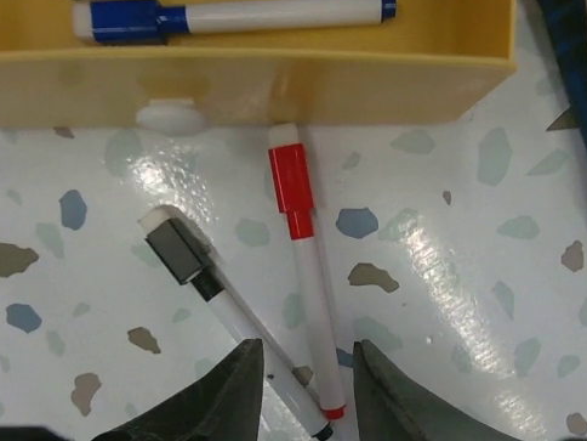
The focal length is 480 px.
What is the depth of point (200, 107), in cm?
15.0
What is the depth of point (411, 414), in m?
0.086
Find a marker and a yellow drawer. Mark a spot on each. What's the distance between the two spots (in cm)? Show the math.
Marker: pixel (285, 154), depth ≈ 17.0 cm
Yellow drawer: pixel (0, 61), depth ≈ 11.5 cm
Gap across the image ≈ 6.7 cm
Depth gap = 17.0 - 11.5 = 5.5 cm
Distance = √(gap across the image² + depth gap²) = √(6.7² + 5.5²) = 8.7 cm
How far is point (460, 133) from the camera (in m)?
0.175
